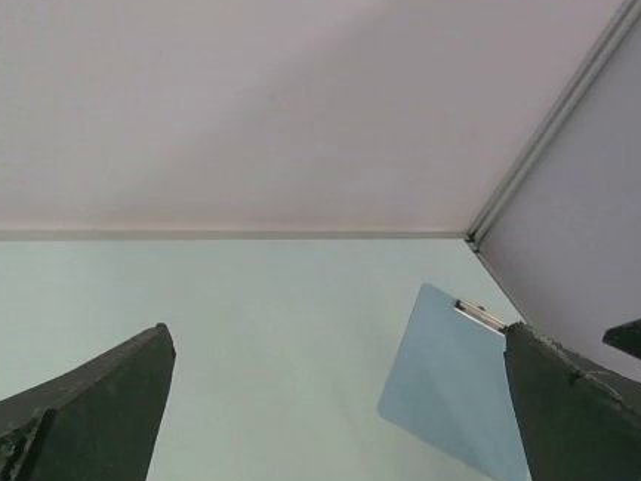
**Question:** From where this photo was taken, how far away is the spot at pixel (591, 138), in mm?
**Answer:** 975 mm

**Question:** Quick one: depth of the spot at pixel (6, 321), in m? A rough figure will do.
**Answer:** 0.63 m

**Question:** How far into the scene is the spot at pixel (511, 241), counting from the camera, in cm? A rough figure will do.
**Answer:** 113 cm

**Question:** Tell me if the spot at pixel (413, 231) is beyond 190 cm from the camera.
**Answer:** no

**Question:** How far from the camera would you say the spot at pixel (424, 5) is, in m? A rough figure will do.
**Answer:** 0.74 m

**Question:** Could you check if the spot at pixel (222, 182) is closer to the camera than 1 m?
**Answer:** yes

